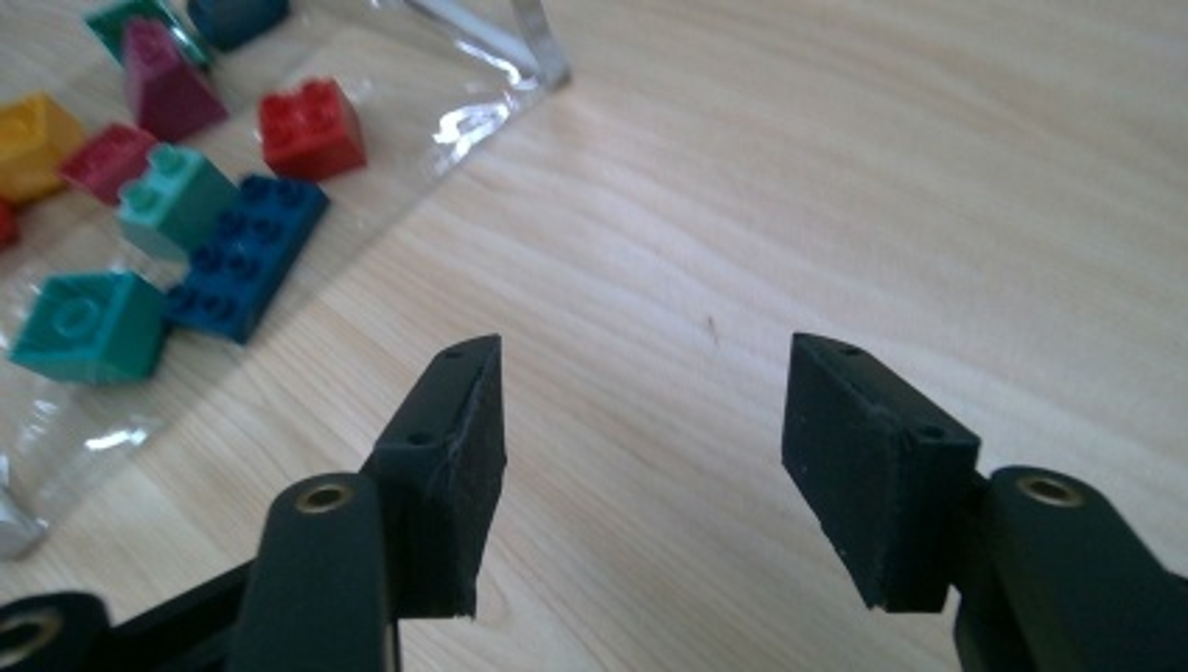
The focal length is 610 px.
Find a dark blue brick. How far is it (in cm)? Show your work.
Pixel: (242, 259)
Edge pixels: (201, 329), (293, 179)
Size in pixels = √((293 - 201)² + (329 - 179)²) = 176 px
Real size ≈ 6.3 cm
Depth = focal length × real size / size in pixels = 610 × 6.3 / 176 = 21.8 cm
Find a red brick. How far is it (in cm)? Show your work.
Pixel: (309, 133)
Edge pixels: (293, 87), (323, 177)
Size in pixels = √((323 - 293)² + (177 - 87)²) = 95 px
Real size ≈ 3.5 cm
Depth = focal length × real size / size in pixels = 610 × 3.5 / 95 = 22.5 cm
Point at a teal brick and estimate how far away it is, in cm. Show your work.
Pixel: (91, 329)
Edge pixels: (88, 273), (88, 382)
Size in pixels = 382 - 273 = 109 px
Real size ≈ 3.6 cm
Depth = focal length × real size / size in pixels = 610 × 3.6 / 109 = 20.1 cm
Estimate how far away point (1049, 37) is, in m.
0.218
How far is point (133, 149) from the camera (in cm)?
23.6
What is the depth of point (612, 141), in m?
0.225
